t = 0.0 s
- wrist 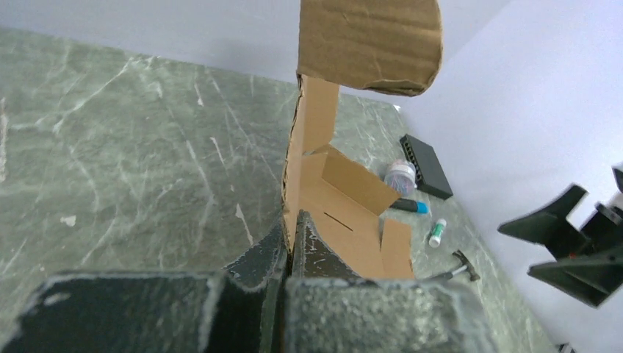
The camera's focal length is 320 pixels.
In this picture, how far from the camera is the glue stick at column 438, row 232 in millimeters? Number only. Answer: 624
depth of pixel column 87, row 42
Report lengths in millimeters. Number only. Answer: 434
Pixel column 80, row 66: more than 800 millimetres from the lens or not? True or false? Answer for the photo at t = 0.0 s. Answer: False.
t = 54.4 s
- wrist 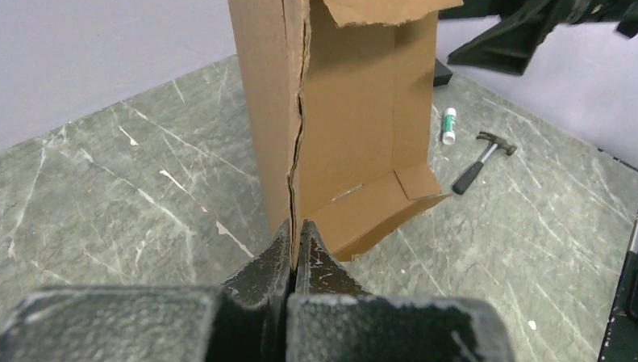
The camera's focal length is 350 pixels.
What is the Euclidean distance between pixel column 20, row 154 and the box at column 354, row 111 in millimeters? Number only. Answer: 438
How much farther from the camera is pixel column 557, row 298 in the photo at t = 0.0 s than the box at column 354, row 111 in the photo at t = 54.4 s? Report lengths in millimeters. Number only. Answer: 279
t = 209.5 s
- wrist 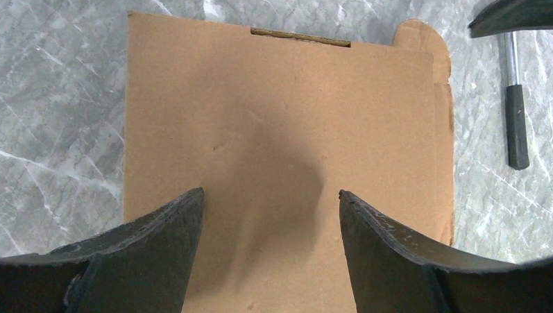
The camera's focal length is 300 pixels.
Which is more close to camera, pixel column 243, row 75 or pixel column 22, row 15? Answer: pixel column 243, row 75
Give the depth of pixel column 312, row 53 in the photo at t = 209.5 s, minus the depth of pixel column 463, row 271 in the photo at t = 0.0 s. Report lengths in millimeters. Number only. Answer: -457
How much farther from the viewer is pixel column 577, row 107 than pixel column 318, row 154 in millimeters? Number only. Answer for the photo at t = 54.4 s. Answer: 264
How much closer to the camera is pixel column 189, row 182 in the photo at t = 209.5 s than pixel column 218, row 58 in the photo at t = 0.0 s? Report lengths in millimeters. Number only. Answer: 402
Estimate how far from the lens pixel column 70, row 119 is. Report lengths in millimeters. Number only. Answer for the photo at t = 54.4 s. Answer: 495
